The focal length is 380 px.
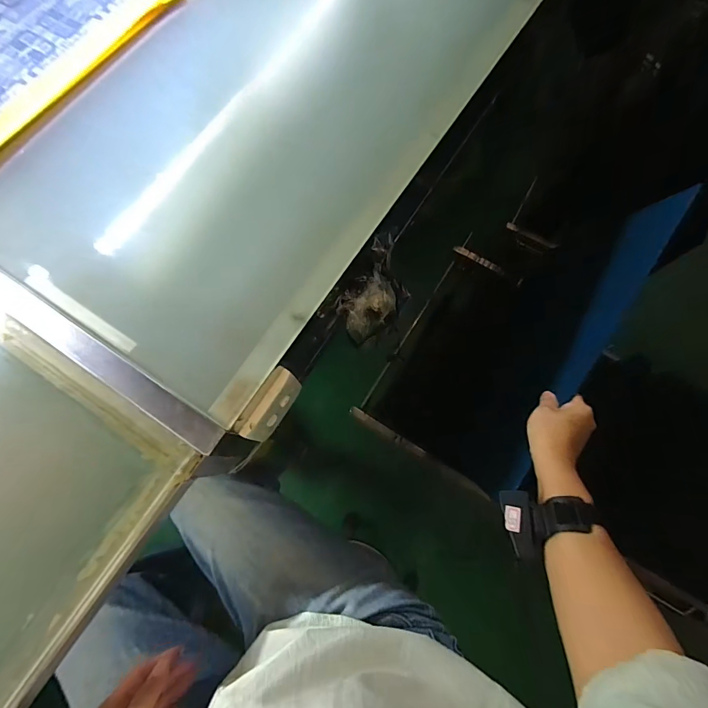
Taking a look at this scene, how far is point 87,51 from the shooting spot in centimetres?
49.5

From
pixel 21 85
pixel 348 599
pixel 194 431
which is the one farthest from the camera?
pixel 21 85

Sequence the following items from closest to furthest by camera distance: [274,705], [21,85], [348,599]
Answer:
[274,705] → [348,599] → [21,85]

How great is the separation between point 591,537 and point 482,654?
0.779m

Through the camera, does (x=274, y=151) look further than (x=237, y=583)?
Yes

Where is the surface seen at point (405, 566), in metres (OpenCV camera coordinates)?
(0.139, 0.577, 1.023)

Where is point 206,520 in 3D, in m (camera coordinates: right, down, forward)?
(-0.187, 0.211, 0.477)

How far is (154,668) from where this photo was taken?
0.387m

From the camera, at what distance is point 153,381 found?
0.384 m

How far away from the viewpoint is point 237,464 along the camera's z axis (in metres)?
0.501

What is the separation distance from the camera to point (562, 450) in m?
0.440

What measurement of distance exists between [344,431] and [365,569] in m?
0.579

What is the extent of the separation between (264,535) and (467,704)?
26.4cm

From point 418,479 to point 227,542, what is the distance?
26.92 inches

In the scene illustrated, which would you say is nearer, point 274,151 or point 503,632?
point 274,151

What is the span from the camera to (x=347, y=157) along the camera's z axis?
0.520 metres

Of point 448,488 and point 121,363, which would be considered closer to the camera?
point 121,363

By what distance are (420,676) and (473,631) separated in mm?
798

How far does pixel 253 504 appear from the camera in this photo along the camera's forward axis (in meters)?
0.488

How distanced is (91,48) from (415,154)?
0.454 meters

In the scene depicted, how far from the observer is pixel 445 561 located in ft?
3.300

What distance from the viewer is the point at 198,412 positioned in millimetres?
376

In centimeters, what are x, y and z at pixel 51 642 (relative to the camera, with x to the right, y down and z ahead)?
(-26.4, 25.2, 32.8)
